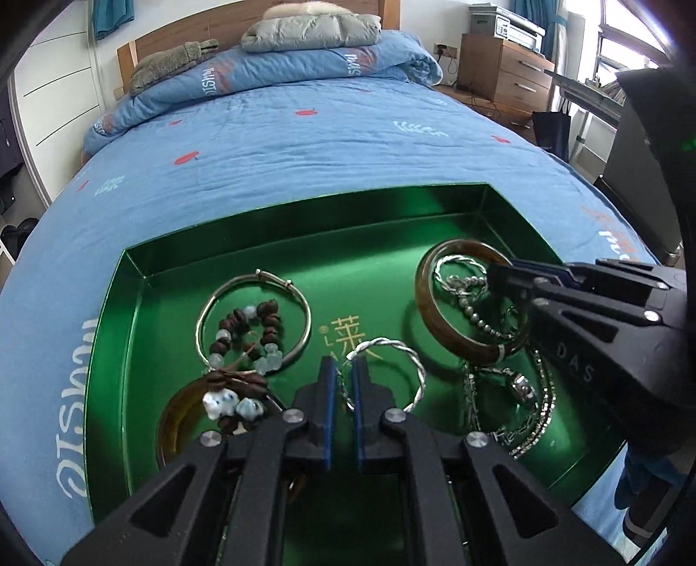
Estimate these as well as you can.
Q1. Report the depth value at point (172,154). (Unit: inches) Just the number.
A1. 13.8

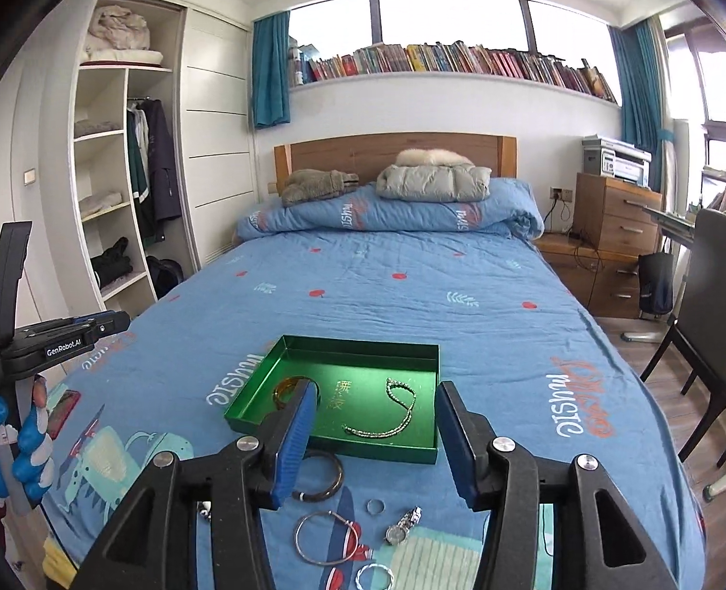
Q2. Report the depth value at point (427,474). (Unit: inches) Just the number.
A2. 12.1

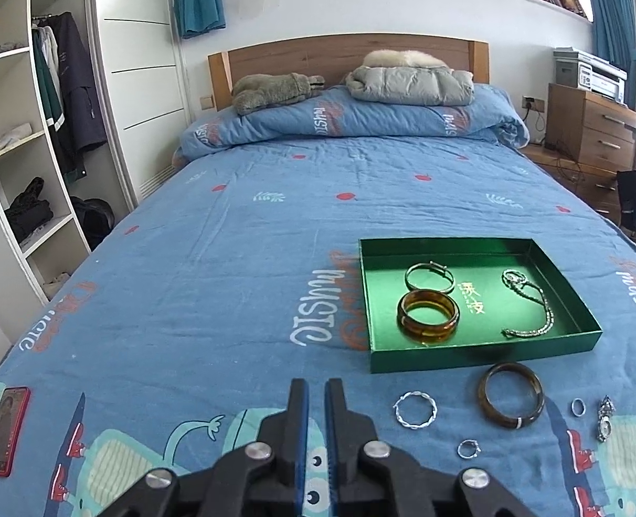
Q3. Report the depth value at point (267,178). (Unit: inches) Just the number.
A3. 35.0

